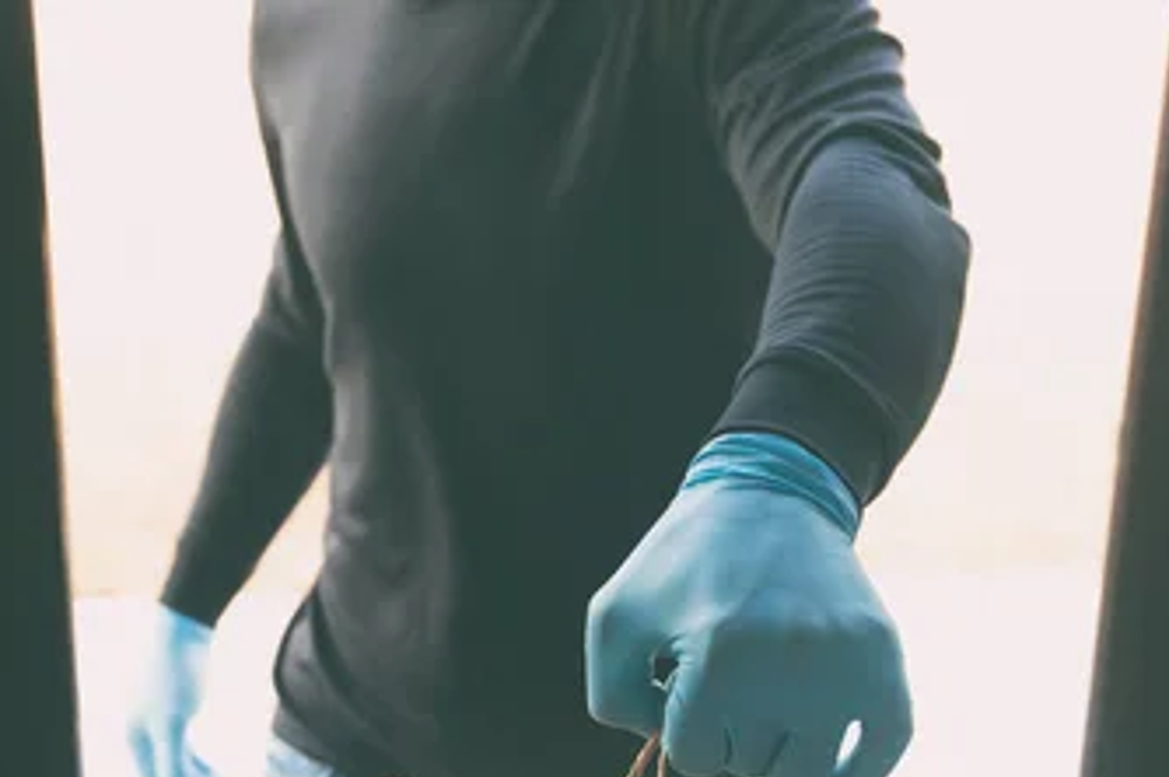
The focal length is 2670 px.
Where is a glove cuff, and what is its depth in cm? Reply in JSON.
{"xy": [775, 474], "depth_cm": 110.3}
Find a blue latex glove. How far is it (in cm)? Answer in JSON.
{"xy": [754, 631], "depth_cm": 105.9}
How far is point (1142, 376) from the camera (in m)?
1.352
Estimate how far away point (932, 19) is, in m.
1.381
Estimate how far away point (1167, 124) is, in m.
1.313
